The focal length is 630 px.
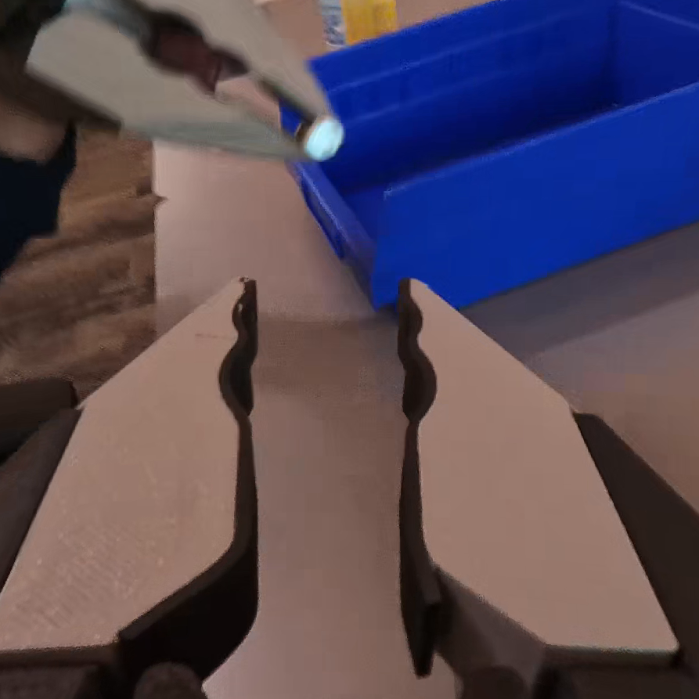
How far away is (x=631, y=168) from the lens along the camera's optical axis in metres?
0.35

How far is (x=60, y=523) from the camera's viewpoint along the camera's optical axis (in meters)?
0.07

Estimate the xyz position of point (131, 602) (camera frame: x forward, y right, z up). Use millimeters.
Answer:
(66, -23, -27)

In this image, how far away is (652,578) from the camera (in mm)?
71

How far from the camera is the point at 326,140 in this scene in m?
0.19

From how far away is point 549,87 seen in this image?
52.5 centimetres

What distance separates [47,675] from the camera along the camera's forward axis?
0.06 metres

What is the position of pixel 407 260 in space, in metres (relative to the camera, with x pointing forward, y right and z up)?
(0.345, 0.031, 0.049)

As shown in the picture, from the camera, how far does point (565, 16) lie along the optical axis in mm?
498

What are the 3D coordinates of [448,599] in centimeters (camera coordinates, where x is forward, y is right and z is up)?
(7.0, 1.1, -2.7)

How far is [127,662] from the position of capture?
0.06m

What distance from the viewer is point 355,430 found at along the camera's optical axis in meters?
0.34
